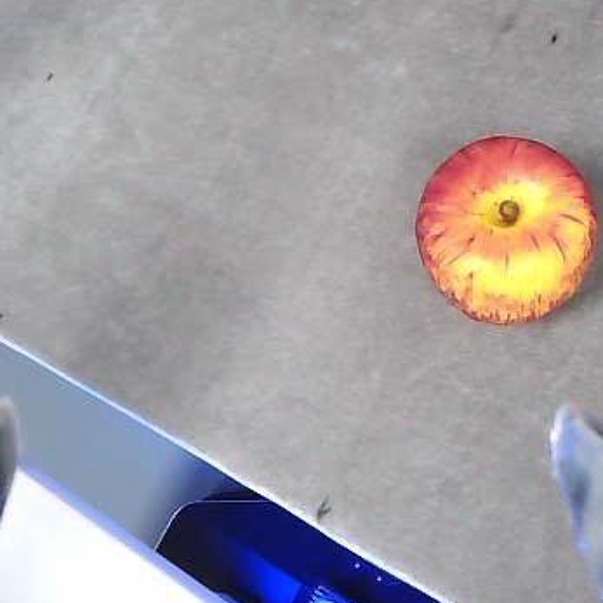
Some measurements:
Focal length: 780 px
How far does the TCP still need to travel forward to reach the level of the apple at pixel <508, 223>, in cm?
17.1 cm more.

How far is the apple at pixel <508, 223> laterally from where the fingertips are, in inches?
Around 3.3 in to the right.

